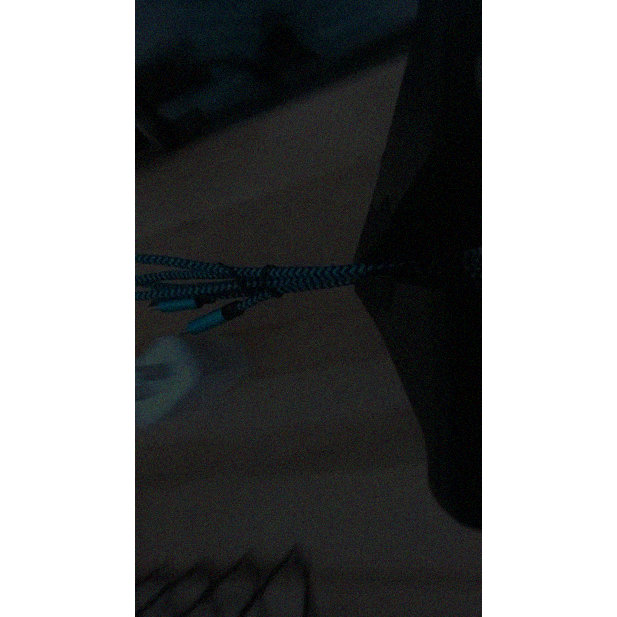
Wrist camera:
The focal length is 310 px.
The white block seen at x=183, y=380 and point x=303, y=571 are 10.5cm apart.
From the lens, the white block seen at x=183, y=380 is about 12.1cm away.
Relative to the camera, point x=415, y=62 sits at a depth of 4.7cm.
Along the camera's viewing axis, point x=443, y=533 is 12.6cm out.
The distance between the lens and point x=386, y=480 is 13.4cm.
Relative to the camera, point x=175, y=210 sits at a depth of 17.9cm.
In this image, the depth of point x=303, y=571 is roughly 14.0cm.
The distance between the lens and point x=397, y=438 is 13.4cm.
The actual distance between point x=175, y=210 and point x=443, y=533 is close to 20.6cm.
